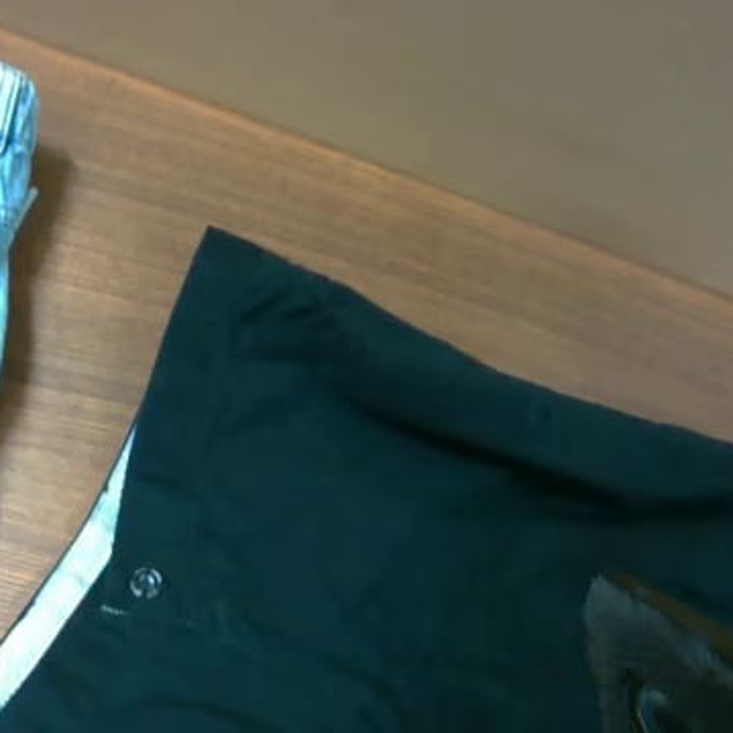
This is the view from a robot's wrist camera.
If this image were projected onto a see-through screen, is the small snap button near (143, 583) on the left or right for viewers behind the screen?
Right

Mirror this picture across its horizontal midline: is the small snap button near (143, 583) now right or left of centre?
Left

